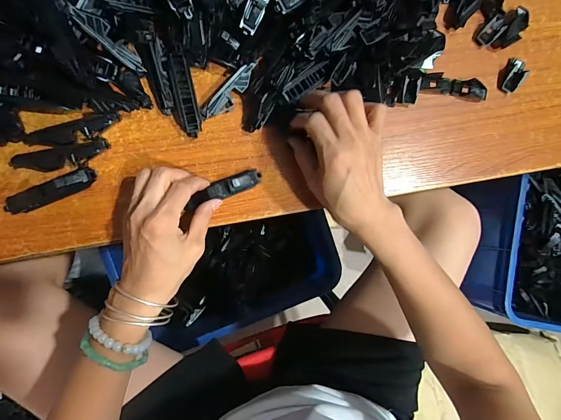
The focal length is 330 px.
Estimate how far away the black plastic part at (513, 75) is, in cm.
37.2
